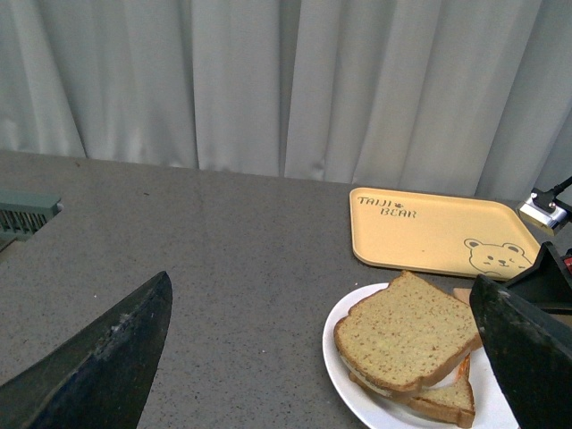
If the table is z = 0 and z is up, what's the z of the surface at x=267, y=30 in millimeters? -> 279 mm
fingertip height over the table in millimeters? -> 271 mm
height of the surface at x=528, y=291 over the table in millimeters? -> 93 mm
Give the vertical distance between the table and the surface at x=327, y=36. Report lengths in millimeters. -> 276 mm
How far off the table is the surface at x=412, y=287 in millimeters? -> 67 mm
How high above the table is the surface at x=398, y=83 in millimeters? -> 211 mm
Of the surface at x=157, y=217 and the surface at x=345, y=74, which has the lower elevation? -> the surface at x=157, y=217
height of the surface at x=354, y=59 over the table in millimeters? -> 243 mm
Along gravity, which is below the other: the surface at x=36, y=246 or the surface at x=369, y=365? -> the surface at x=36, y=246
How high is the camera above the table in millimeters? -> 341 mm
